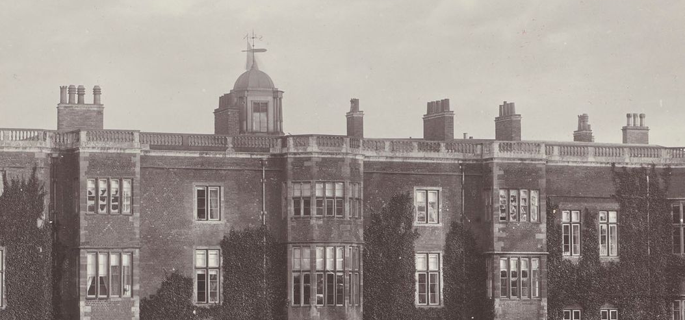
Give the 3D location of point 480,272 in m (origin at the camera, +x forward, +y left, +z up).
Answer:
(53.16, -5.03, -4.10)

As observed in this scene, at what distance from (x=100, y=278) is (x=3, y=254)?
132 inches

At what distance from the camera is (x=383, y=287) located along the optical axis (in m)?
52.1

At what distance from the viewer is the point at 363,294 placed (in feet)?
169

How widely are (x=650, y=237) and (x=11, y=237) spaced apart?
2369 centimetres

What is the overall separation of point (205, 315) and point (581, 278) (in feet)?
47.1

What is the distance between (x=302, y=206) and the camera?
166 feet

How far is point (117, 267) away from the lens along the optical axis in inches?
1906

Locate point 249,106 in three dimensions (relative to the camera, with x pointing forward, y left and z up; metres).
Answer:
(60.39, 3.89, 2.22)

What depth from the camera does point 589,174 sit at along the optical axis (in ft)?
180

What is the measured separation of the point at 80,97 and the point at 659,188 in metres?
21.8

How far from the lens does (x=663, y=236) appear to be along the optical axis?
181ft

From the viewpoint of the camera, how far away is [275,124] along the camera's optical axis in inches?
2357

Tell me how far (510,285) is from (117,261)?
47.3 feet

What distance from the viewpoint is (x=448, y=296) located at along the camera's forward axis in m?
52.9

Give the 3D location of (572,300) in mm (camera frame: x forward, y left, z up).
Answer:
(54388, -8523, -5227)

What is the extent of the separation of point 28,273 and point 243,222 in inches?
305

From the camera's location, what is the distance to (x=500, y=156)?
5281 centimetres
